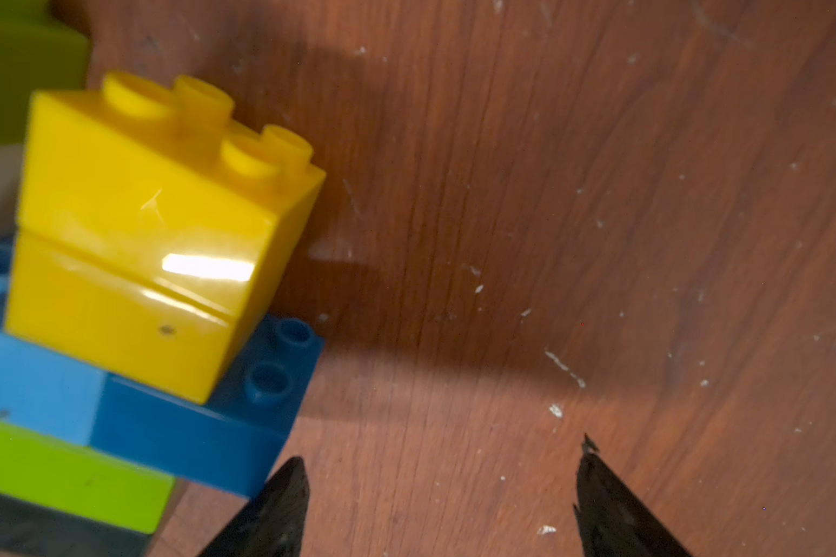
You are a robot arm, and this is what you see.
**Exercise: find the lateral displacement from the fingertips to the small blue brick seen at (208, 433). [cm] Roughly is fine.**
4 centimetres to the left

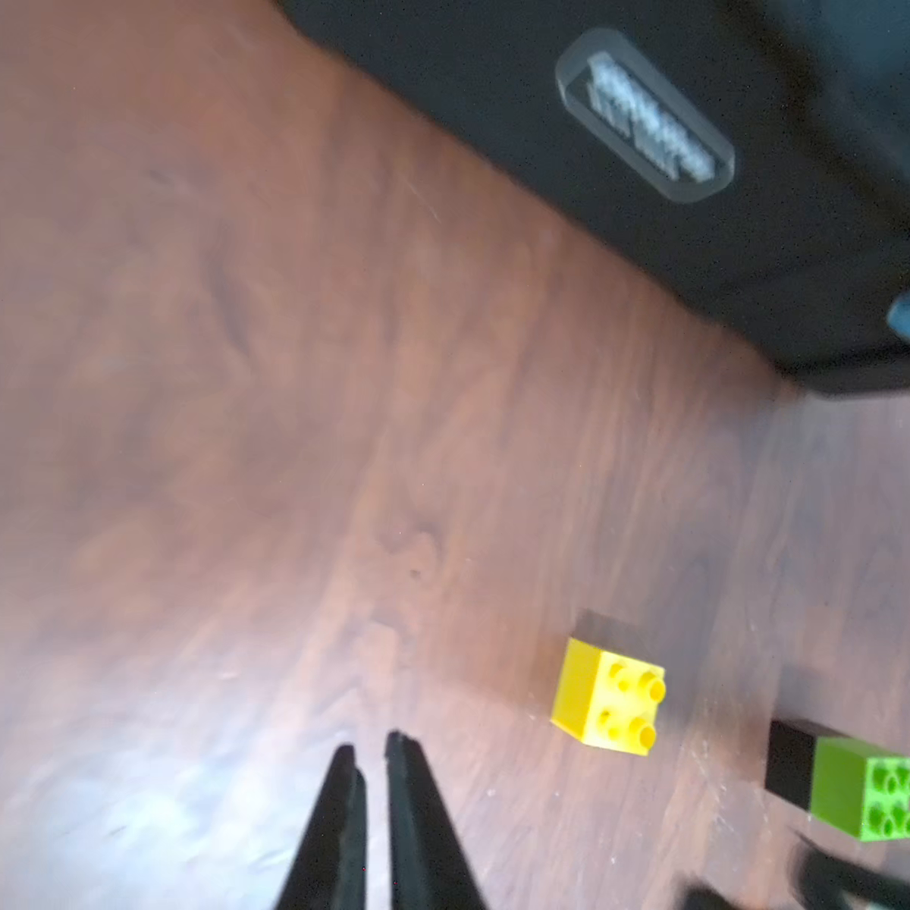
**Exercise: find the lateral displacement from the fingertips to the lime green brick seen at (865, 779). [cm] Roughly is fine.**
20 centimetres to the right

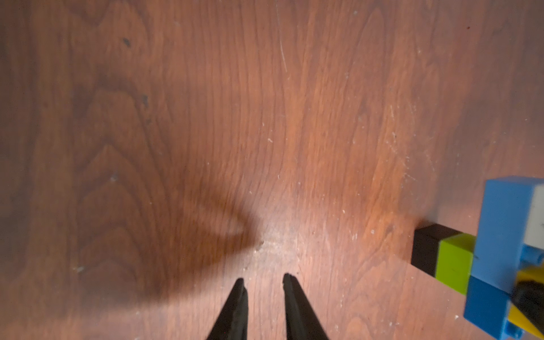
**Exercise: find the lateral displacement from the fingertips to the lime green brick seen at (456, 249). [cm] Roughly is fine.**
13 centimetres to the right

